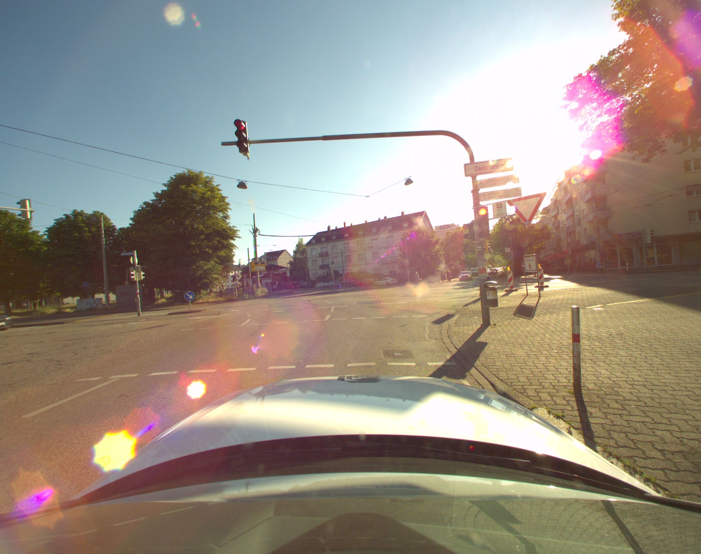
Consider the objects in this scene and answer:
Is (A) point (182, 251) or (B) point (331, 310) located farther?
(A) point (182, 251)

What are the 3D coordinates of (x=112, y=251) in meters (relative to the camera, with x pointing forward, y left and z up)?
(36.76, 34.09, 3.23)

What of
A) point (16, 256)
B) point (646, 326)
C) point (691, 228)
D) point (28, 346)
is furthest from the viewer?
point (16, 256)

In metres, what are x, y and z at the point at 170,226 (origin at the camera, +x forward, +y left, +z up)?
(28.15, 19.87, 5.14)

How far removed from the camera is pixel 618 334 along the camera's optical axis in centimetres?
488

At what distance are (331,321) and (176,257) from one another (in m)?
30.9

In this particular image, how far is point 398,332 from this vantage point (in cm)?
691

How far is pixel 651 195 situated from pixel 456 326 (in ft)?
131

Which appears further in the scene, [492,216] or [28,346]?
[28,346]

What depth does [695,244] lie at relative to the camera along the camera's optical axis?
28.8 meters

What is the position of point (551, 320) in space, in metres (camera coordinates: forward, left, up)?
(6.52, -4.88, -1.11)

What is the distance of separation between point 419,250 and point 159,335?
43.3m

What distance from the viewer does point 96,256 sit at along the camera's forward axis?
35.3 m

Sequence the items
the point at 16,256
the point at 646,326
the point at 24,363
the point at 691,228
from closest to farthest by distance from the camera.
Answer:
1. the point at 646,326
2. the point at 24,363
3. the point at 691,228
4. the point at 16,256

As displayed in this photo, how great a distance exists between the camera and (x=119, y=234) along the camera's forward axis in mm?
44884

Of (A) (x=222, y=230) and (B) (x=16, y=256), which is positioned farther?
(B) (x=16, y=256)

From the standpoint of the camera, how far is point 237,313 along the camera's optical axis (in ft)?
43.9

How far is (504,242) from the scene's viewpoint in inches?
1559

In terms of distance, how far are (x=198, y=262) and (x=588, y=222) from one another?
50070 mm

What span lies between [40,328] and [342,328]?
1922 centimetres

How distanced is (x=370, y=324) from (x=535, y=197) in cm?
540

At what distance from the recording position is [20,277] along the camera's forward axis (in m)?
34.7

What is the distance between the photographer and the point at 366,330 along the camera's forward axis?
7.33 metres
